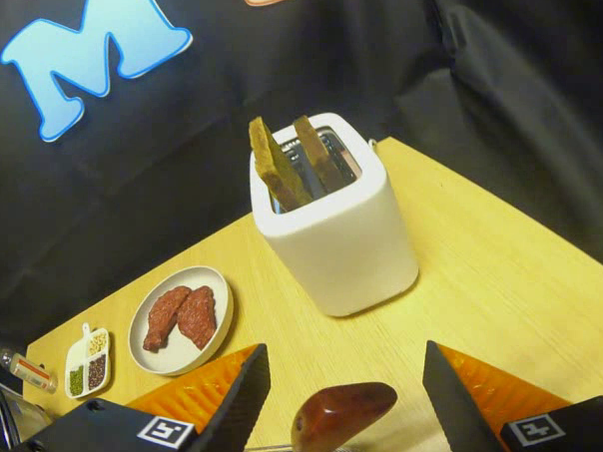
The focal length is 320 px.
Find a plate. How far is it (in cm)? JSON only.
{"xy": [174, 361], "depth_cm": 34.6}
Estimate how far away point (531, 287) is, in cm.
27.9
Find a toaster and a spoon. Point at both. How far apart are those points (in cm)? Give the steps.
Toaster: at (338, 226), depth ≈ 25.0 cm
Spoon: at (328, 430), depth ≈ 9.1 cm
Gap across the image ≈ 8.0 cm
Depth gap = 25.0 − 9.1 = 15.9 cm
Straight-line distance = √(gap across the image² + depth gap²) = √(8.0² + 15.9²) = 17.8 cm
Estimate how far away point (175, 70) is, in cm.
48.2
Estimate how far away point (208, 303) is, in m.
0.402
